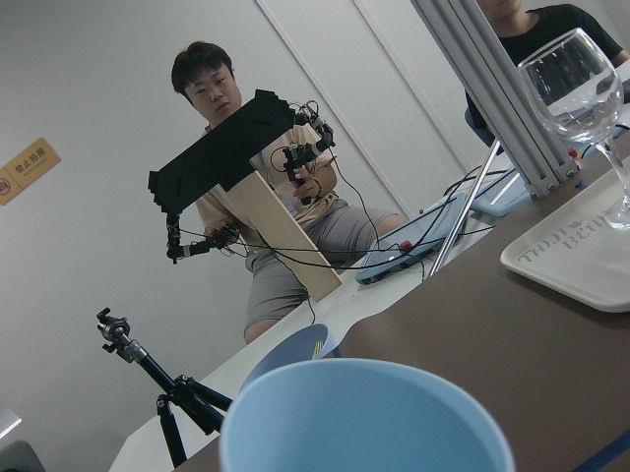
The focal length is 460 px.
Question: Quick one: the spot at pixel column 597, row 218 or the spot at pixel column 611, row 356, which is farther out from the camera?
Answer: My answer is the spot at pixel column 597, row 218.

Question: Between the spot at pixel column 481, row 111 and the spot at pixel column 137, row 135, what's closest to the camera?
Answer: That's the spot at pixel column 481, row 111.

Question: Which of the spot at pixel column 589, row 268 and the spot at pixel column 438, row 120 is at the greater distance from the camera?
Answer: The spot at pixel column 438, row 120 lies farther out.

